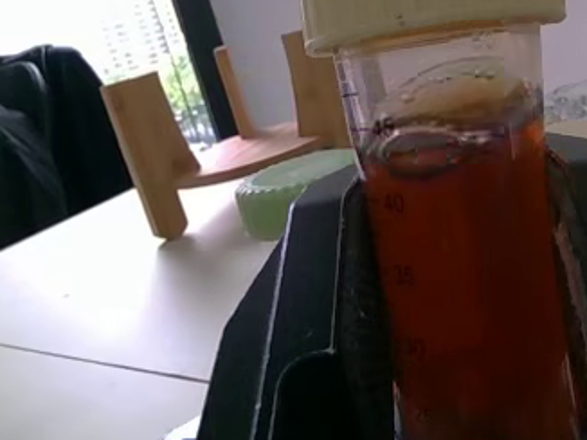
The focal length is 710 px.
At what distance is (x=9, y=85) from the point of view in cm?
121.7

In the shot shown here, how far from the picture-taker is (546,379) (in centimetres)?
8.7

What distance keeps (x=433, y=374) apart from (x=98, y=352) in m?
0.383

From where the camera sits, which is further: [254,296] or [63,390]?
[63,390]

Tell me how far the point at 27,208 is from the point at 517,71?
104.3 centimetres

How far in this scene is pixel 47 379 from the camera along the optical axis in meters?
0.426

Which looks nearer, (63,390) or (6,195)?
(63,390)

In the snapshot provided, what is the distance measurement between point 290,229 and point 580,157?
0.121ft

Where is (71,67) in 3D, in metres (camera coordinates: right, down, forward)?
(-0.374, -0.261, 1.242)

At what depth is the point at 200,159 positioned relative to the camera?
66.3 cm

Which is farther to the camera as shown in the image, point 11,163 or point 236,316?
point 11,163

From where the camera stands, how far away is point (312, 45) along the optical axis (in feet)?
0.269

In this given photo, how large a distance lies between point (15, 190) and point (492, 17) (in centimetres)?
104.4

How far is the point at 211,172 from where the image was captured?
0.594 m

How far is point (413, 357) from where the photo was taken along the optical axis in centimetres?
8.8

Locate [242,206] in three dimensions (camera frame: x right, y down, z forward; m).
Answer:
(-0.011, -0.003, 0.157)

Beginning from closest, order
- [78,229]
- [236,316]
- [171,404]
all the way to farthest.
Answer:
[236,316] < [171,404] < [78,229]

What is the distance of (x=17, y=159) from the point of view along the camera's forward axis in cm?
106.1

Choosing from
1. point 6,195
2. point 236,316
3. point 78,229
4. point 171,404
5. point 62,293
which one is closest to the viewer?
point 236,316

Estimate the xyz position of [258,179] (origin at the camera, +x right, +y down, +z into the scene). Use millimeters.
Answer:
(-7, -9, 160)

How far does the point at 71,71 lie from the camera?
1240mm

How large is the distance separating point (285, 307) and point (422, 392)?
26 mm
